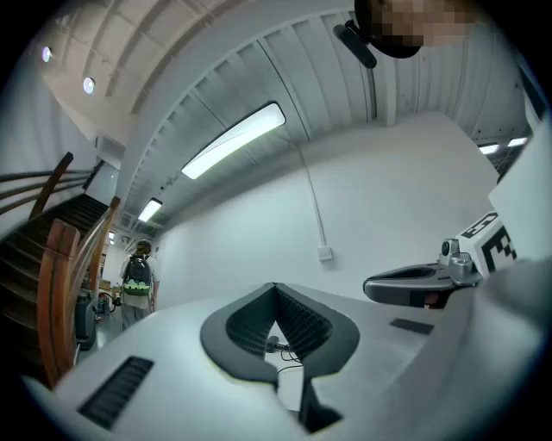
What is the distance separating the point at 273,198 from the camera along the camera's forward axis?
124.8 cm

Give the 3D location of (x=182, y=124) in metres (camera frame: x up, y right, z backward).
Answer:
(1.002, -0.978, -0.998)

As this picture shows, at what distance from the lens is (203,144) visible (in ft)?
4.133

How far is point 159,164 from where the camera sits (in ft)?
4.407

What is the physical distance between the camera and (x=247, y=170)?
1.669m

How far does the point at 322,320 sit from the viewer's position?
2.24 inches

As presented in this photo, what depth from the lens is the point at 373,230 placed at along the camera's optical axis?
0.741 m

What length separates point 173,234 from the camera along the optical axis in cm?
208.9

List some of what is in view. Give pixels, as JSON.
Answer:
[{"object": "hair dryer", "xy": [274, 346]}]

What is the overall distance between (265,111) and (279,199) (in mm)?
740

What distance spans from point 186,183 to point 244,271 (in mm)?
1666

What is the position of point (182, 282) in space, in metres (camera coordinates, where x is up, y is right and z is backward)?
(-0.873, -1.295, -1.468)

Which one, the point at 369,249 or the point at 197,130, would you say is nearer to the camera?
the point at 369,249

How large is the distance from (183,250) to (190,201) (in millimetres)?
933

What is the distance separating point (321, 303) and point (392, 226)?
37.65 inches

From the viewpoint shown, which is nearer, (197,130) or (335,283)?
(335,283)

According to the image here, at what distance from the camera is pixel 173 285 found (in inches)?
61.10

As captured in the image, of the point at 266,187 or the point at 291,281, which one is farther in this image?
the point at 266,187
